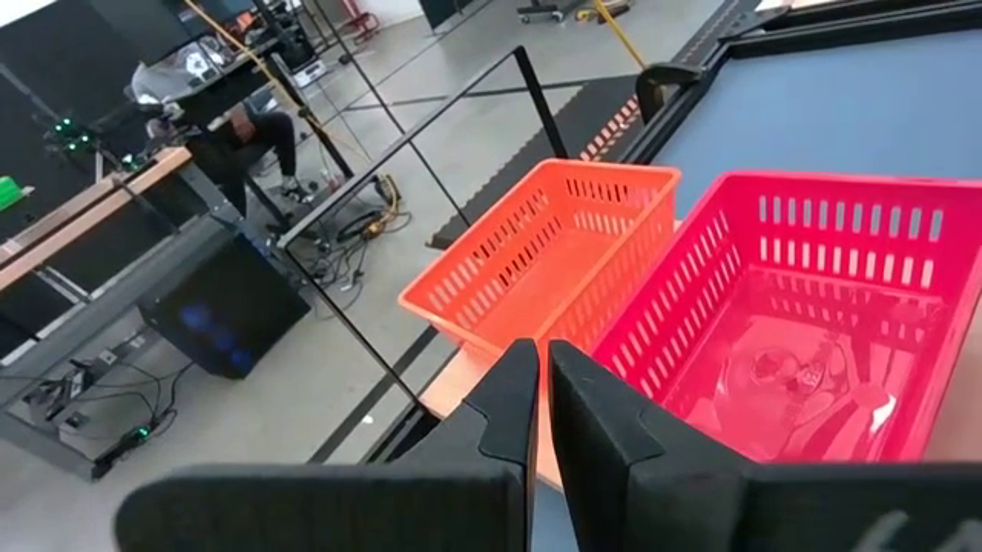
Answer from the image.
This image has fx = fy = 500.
Would turning the camera left swing it away from or toward the red basket @ [786, 335]?
away from

Which image direction, left or right, takes a centred tool away from the red basket @ [786, 335]?
left

